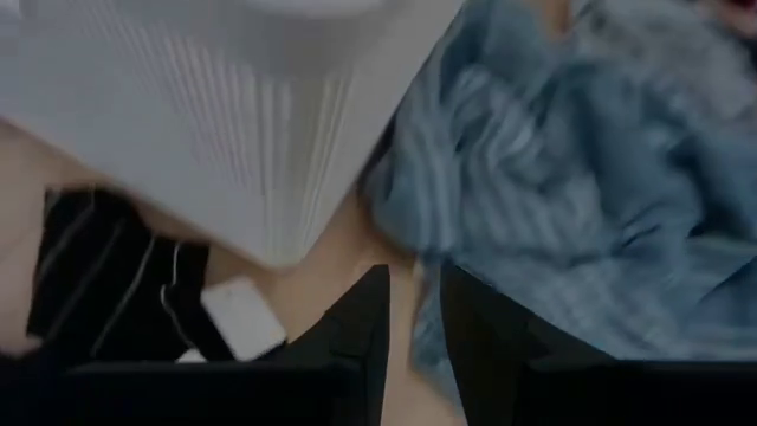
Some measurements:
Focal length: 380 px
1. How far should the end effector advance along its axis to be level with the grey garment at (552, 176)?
0.217m.
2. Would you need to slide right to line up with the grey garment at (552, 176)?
Yes.
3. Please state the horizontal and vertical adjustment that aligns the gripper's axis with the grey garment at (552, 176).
0.133m to the right, 0.022m down.
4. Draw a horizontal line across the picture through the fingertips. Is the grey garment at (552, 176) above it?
Yes.
